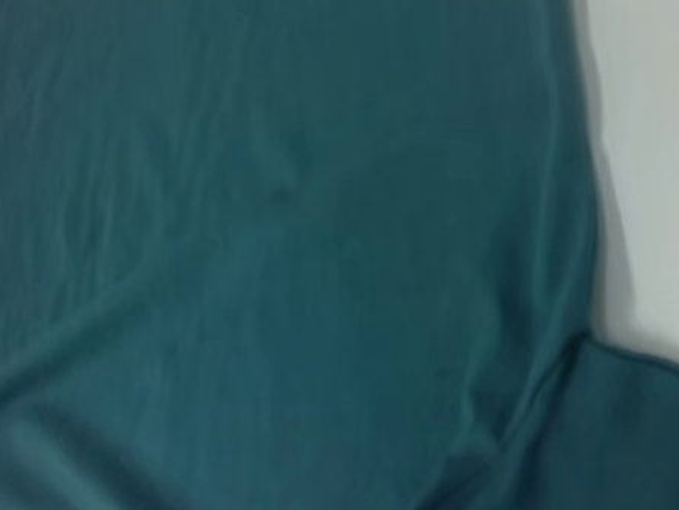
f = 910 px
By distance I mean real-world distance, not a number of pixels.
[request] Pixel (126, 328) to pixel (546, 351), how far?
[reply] 19.0 cm
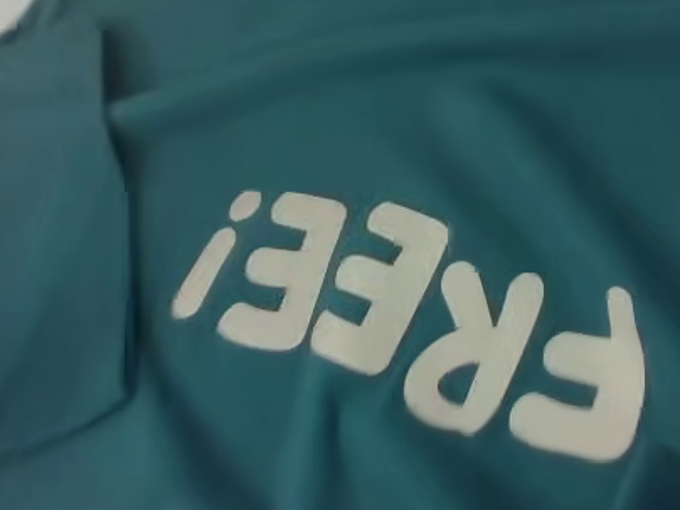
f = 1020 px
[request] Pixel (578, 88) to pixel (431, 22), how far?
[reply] 6.5 cm
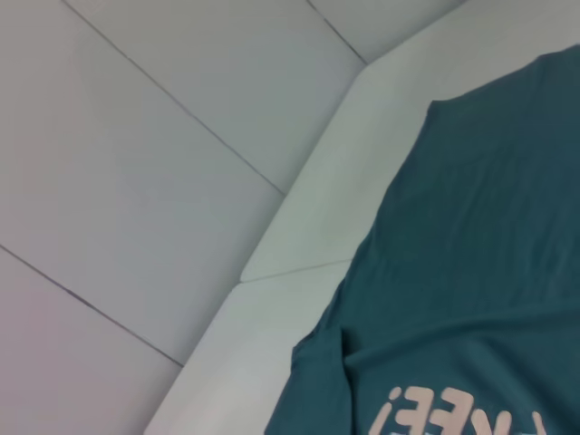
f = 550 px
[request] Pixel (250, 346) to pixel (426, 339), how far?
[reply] 34.0 cm
